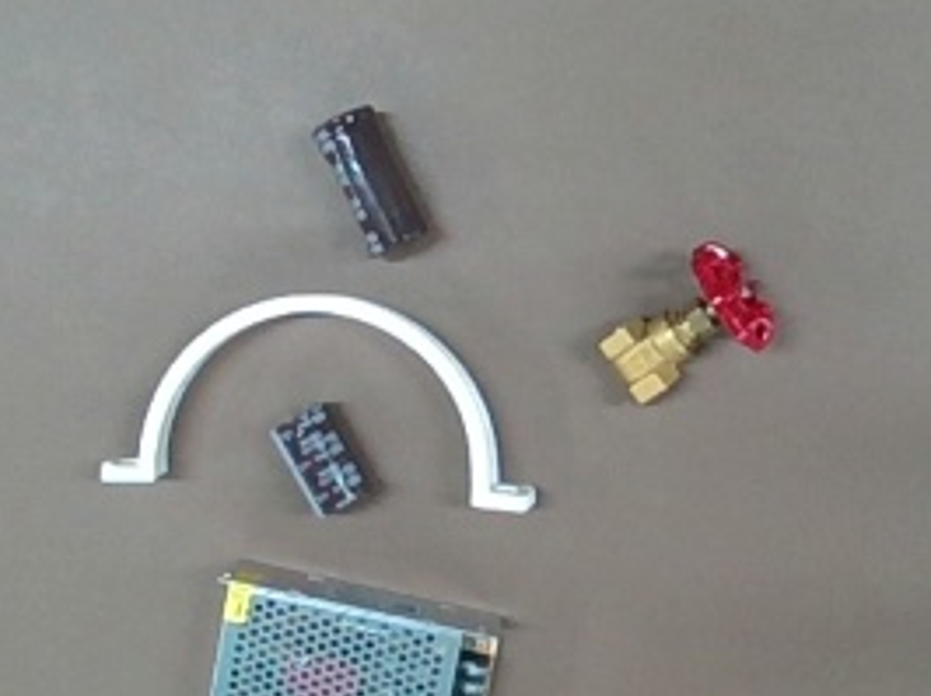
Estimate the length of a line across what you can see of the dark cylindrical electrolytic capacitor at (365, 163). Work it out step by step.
Actual size ≈ 6.2 cm
Opposite edges: (343, 118), (407, 246)
Size in the image = √((407 − 343)² + (246 − 118)²) = 143 px
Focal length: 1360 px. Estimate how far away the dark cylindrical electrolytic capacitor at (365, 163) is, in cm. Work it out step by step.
Distance = focal length × actual size ÷ size in the image = 1360 × 6.2 ÷ 143 = 59.0 cm
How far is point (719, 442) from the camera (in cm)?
63.2
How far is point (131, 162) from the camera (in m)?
0.62
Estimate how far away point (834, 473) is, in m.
0.63
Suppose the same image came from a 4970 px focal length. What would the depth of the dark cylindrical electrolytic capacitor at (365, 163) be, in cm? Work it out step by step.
Distance = focal length × actual size ÷ size in the image = 4970 × 6.2 ÷ 143 = 215.5 cm
